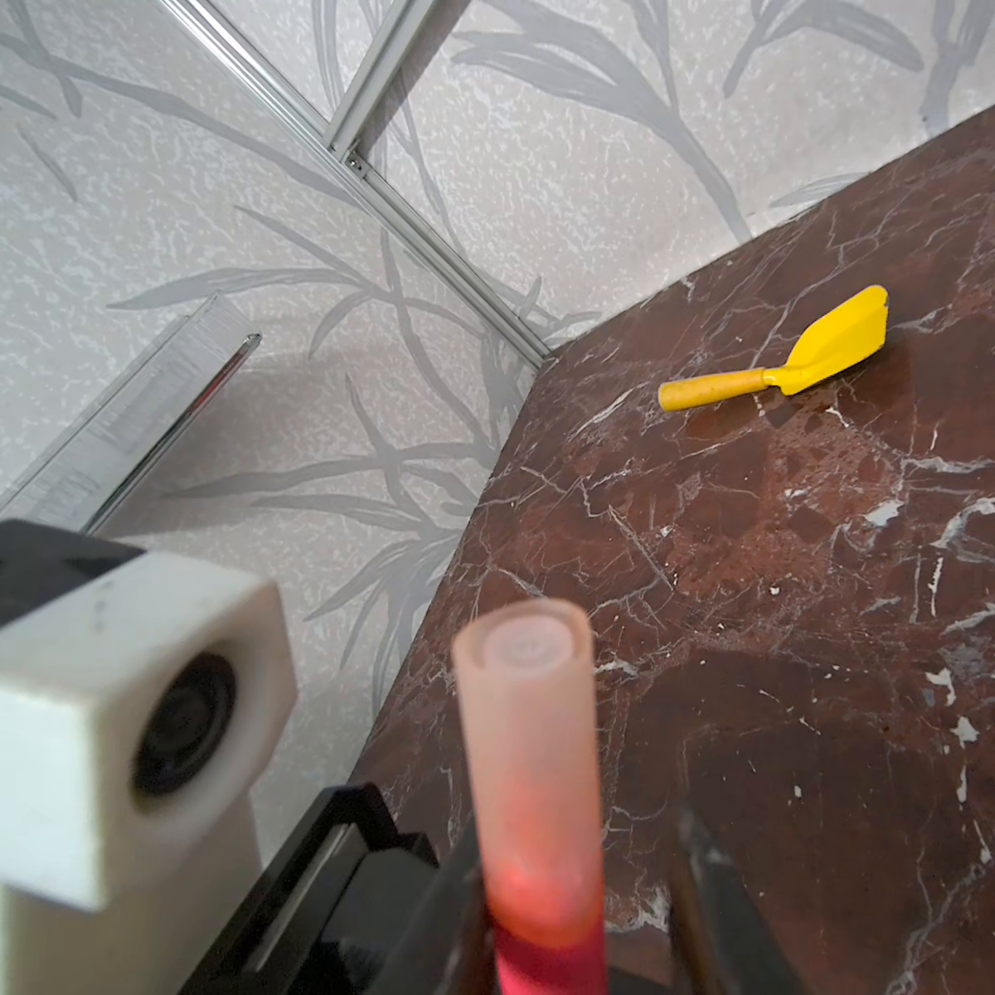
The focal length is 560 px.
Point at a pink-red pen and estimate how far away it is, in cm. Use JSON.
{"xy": [548, 956], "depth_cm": 6.9}
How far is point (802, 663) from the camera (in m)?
0.324
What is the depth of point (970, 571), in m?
0.286
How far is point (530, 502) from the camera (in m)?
0.672
